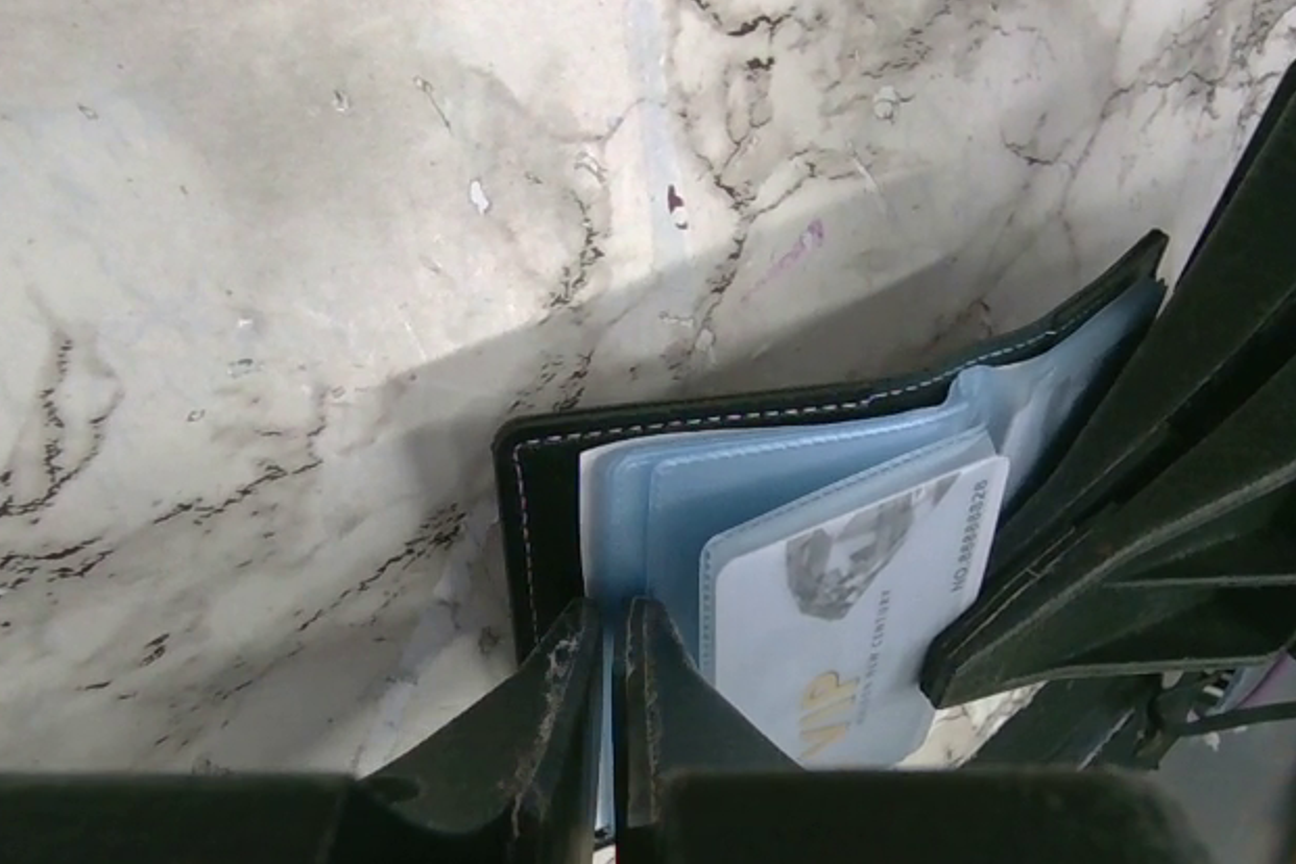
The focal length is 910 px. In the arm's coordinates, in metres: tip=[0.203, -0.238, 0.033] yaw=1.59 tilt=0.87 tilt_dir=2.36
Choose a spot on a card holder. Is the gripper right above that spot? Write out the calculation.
Card holder: at (539, 441)
Going straight down, the gripper lands at: (544, 578)
Gap right in the image: about -0.012 m
Gap up in the image: about 0.032 m
Image right, in the arm's axes = (cos(yaw), sin(yaw)) = (cos(1.59), sin(1.59)) = (-0.019, 1.000)
Image up, in the arm's axes = (-sin(yaw), cos(yaw)) = (-1.000, -0.019)
Move = gap right * image right + gap up * image up = -0.012 * (-0.019, 1.000) + 0.032 * (-1.000, -0.019) = (-0.032, -0.013) m
Target = tip + move = (0.203, -0.238) + (-0.032, -0.013) = (0.171, -0.251) m
Length of the move = sqrt((-0.032)^2 + (-0.013)^2) = 0.035 m
Lined up (within 0.02 m)? 0.035 >= 0.02, so no
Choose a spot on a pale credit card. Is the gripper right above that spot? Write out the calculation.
Pale credit card: at (846, 574)
Going straight down, the gripper lands at: (544, 578)
Gap right in the image: about 0.028 m
Gap up in the image: about 0.007 m
Image right, in the arm's axes = (cos(yaw), sin(yaw)) = (cos(1.59), sin(1.59)) = (-0.019, 1.000)
Image up, in the arm's axes = (-sin(yaw), cos(yaw)) = (-1.000, -0.019)
Move = gap right * image right + gap up * image up = 0.028 * (-0.019, 1.000) + 0.007 * (-1.000, -0.019) = (-0.008, 0.028) m
Target = tip + move = (0.203, -0.238) + (-0.008, 0.028) = (0.195, -0.210) m
Length of the move = sqrt((-0.008)^2 + 0.028^2) = 0.029 m
Lined up (within 0.02 m)? 0.029 >= 0.02, so no
